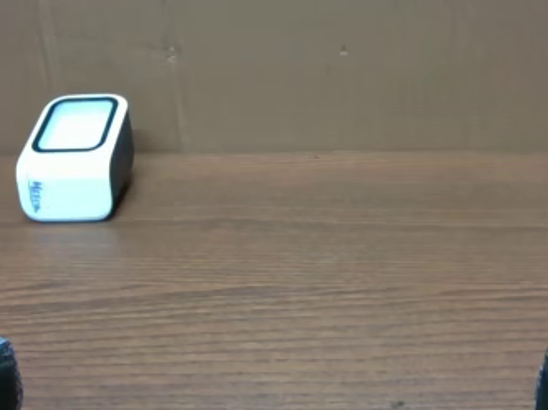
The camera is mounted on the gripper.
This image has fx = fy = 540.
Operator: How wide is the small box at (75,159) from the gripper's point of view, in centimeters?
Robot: 10.4
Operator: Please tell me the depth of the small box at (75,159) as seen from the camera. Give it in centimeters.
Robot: 49.7
